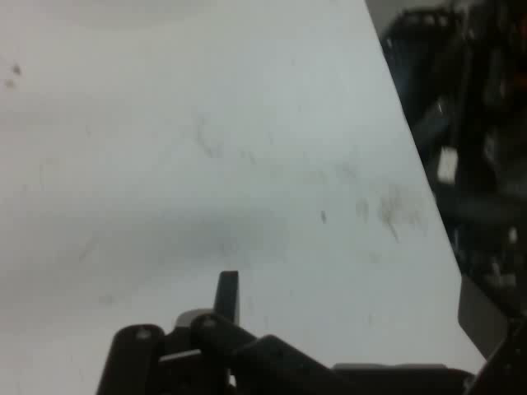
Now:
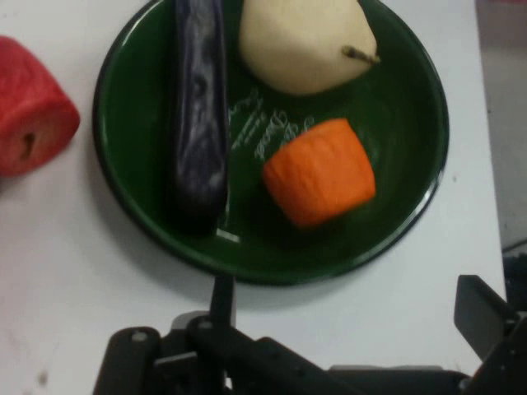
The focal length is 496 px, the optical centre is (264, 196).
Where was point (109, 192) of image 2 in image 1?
out of view
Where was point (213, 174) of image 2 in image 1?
out of view
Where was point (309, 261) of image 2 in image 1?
out of view
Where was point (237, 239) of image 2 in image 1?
out of view
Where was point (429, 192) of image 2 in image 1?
out of view
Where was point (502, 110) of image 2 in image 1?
out of view
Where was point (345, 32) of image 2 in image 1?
out of view
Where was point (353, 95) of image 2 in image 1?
out of view
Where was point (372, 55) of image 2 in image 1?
out of view
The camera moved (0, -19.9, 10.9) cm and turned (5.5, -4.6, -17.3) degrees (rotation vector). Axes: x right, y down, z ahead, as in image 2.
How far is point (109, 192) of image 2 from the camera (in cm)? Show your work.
Same point in image 1: out of view, so can't triangulate
Estimated depth ≈ 31.9 cm
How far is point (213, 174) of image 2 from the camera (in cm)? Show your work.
Same point in image 1: out of view, so can't triangulate
Estimated depth ≈ 28.4 cm
